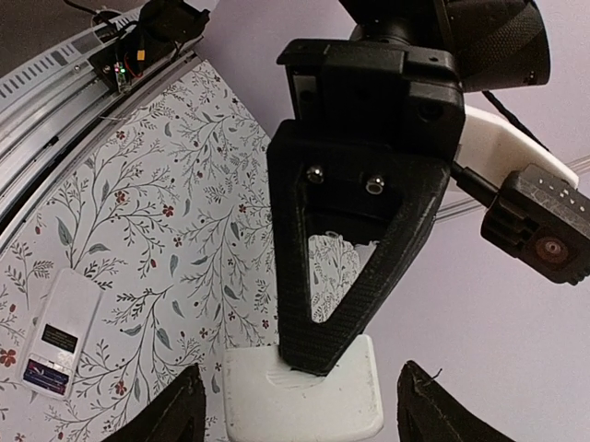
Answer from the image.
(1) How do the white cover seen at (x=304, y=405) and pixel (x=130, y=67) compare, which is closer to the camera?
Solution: The nearer one is the white cover seen at (x=304, y=405).
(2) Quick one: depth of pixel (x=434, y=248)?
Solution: I'd estimate 81.1 cm.
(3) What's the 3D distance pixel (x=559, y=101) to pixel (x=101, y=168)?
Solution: Looks like 92.3 cm.
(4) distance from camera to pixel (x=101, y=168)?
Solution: Around 34.5 cm.
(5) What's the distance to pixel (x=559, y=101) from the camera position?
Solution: 53.4 cm.
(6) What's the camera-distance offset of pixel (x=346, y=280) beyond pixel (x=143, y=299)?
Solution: Pixel (x=346, y=280) is farther by 47.7 cm.
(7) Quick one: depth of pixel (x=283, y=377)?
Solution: The camera is 8.6 cm from pixel (x=283, y=377).
